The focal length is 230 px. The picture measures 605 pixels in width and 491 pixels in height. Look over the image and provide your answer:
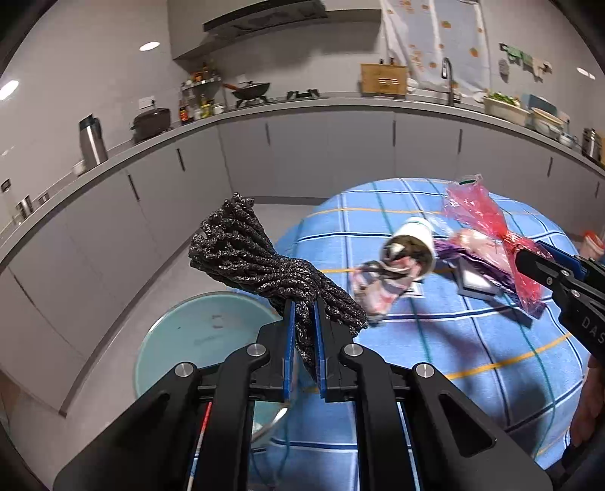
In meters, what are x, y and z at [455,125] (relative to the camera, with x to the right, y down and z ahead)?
(0.923, -0.745, 1.038)

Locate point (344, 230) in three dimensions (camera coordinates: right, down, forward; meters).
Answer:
(0.067, -0.029, 0.376)

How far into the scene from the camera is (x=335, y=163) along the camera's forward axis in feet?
4.806

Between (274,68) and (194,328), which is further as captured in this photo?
(274,68)

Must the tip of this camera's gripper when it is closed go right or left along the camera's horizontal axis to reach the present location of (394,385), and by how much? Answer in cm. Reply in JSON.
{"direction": "right", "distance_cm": 3.1}

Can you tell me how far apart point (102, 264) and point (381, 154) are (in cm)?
169.1

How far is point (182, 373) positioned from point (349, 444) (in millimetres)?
209

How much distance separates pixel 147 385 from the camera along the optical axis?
21.4 centimetres

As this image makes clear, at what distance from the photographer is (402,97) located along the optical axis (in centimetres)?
141.3

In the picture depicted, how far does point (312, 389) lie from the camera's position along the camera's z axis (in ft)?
0.691

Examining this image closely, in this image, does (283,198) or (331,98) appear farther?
(283,198)

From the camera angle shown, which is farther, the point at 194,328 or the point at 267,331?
the point at 194,328

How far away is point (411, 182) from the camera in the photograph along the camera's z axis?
1.702 feet

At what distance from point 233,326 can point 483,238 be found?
15.82 inches

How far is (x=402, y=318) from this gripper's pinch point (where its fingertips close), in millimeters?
159

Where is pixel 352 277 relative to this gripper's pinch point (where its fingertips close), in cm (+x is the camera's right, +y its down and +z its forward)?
(6.2, 0.0, 15.2)

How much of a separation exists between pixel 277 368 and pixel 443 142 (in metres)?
1.539

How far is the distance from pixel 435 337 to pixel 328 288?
165 mm

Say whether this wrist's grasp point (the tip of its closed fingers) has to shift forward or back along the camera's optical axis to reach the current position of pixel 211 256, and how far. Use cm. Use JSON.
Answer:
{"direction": "back", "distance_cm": 2.6}

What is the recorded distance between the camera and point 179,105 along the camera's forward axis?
5.414 ft

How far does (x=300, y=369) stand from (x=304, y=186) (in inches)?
60.14

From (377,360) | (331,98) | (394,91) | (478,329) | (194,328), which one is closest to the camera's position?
(377,360)

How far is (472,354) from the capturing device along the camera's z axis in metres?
0.181

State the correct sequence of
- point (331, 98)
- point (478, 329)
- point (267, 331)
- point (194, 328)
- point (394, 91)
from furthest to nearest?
1. point (394, 91)
2. point (331, 98)
3. point (194, 328)
4. point (478, 329)
5. point (267, 331)

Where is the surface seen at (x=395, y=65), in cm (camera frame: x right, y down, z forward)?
(69.2, -136.4, 123.9)

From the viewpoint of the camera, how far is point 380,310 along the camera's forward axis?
23.4cm

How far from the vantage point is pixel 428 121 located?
3.590 ft
